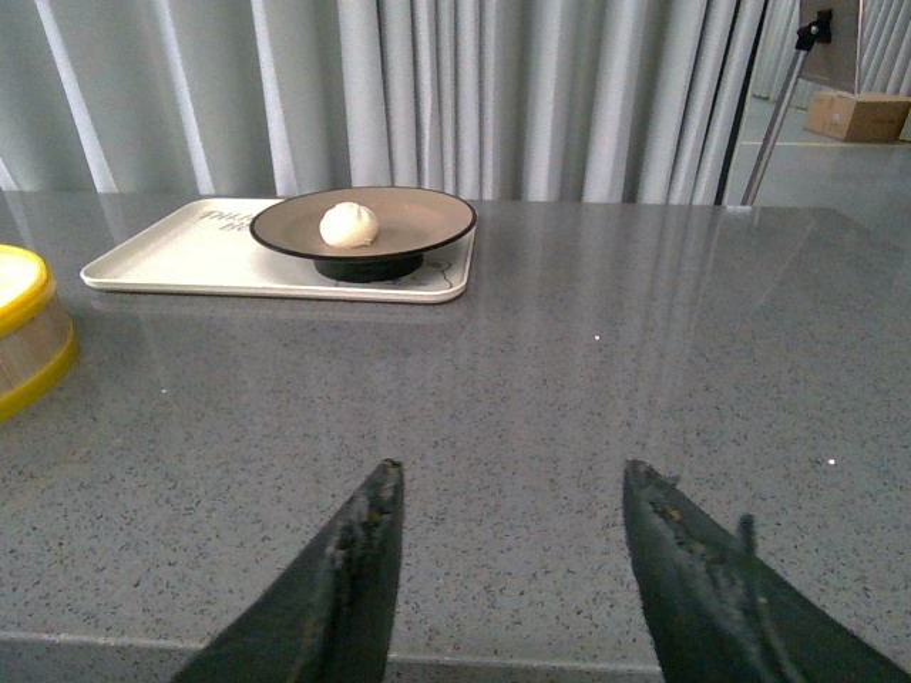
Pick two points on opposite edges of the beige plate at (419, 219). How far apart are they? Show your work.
Physical span ≈ 21.8 cm
Opposite edges: (251, 224), (473, 224)
Span in the image = 473 - 251 = 222 px
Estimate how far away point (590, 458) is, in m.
0.339
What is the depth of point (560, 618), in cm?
24.7
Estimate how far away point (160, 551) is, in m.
0.279
